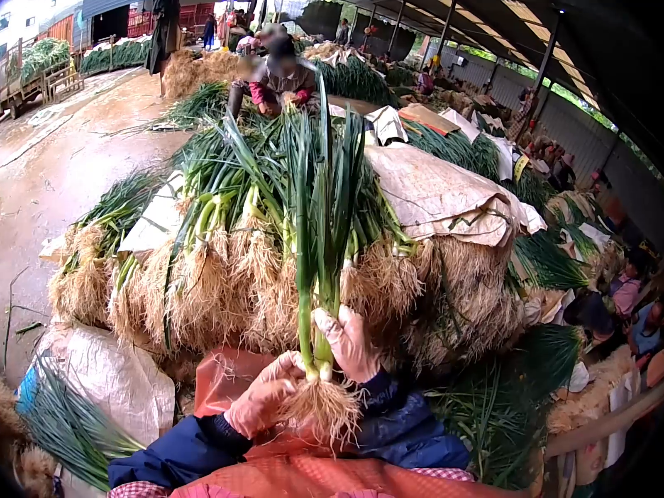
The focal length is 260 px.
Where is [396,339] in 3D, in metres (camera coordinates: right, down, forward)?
(0.156, 0.218, 0.570)

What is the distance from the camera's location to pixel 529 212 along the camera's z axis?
65.7cm

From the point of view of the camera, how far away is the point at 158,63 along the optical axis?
1.730 metres

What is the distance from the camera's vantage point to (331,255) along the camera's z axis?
34.0 centimetres

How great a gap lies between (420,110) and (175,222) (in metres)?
1.899

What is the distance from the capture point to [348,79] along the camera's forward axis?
313.0cm

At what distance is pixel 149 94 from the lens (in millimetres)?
2073

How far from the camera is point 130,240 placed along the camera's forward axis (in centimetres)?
54.0

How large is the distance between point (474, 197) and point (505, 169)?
5.826ft

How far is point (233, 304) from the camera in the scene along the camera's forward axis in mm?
459

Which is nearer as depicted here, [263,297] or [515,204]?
[263,297]

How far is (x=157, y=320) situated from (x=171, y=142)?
164.7 centimetres

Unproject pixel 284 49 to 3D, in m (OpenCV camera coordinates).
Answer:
(-0.303, -1.360, 1.324)

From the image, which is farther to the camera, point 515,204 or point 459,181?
point 515,204

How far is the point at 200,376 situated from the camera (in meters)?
0.421

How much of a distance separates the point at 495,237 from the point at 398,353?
1.203ft

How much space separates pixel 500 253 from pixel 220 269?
0.628m

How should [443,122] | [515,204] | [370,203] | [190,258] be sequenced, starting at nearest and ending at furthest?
[190,258] → [370,203] → [515,204] → [443,122]

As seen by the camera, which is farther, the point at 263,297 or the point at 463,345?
the point at 463,345

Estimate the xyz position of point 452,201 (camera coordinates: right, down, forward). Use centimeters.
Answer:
(27.5, -10.5, 52.7)

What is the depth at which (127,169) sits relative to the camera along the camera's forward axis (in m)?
1.208

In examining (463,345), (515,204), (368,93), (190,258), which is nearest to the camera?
(190,258)

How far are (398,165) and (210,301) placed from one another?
1.932ft
